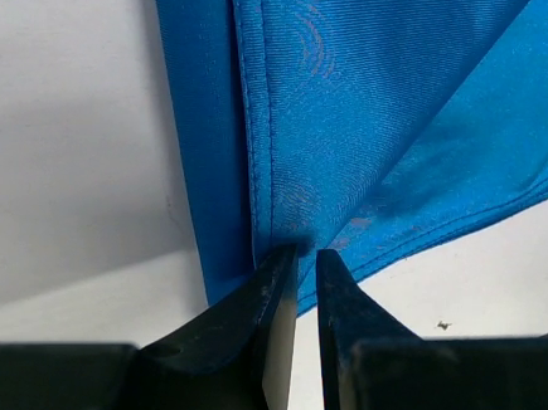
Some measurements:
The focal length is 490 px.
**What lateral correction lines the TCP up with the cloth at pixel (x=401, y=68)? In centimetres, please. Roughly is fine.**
Probably 3 cm right.

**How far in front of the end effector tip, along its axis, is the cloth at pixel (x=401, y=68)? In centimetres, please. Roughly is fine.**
Roughly 4 cm ahead of the tips.

